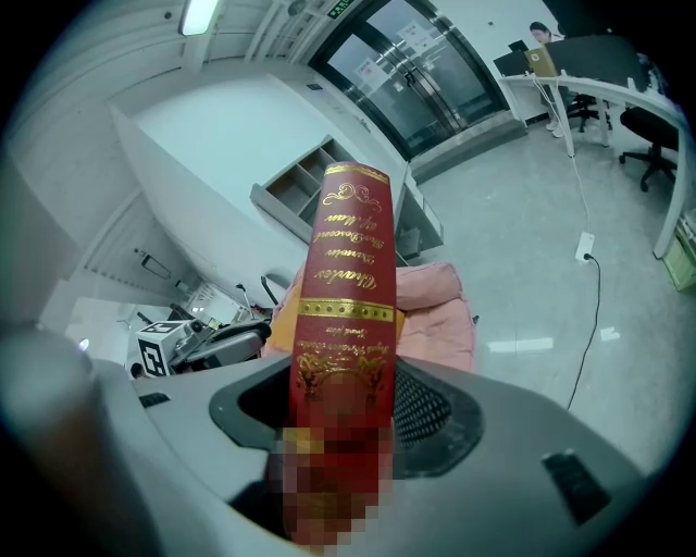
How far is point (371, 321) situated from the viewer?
0.075 metres

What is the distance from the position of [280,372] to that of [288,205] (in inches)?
41.63

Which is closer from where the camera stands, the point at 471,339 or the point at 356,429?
the point at 356,429

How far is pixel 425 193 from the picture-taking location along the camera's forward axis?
2.054 meters

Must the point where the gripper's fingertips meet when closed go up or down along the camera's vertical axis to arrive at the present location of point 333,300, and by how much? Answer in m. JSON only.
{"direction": "up", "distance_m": 0.042}

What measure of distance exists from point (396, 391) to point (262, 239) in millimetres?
1061

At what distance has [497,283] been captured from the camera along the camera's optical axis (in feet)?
2.739

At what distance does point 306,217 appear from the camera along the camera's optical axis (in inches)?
38.79

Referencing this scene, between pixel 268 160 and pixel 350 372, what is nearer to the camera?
pixel 350 372

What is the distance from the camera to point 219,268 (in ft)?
6.910

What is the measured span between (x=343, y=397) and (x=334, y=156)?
1574mm

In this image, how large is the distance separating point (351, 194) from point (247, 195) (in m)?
0.970

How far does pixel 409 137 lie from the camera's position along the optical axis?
2.099 metres

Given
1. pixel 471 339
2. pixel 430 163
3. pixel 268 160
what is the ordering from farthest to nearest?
pixel 430 163
pixel 268 160
pixel 471 339

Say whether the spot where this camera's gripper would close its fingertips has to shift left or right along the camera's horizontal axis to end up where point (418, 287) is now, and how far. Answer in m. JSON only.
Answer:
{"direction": "right", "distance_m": 0.276}

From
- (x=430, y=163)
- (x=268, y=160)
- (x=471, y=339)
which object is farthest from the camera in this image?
(x=430, y=163)

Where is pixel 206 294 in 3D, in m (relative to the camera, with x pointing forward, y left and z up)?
(5.307, 5.623, -0.696)

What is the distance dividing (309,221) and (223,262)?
1.496 m

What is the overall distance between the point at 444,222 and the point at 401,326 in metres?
1.333

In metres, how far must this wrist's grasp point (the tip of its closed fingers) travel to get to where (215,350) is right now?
0.159

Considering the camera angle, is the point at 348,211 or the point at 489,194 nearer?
the point at 348,211

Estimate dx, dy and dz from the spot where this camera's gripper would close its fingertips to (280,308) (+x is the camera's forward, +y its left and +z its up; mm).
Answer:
(665, 329, -104)

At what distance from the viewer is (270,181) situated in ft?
2.474

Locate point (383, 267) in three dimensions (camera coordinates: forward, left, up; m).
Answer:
(0.086, -0.019, 0.005)

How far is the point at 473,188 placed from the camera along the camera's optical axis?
1.397 metres

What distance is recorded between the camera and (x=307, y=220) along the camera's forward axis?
3.261 feet

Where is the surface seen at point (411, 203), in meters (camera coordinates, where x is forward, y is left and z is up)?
(1.159, -0.493, 0.563)
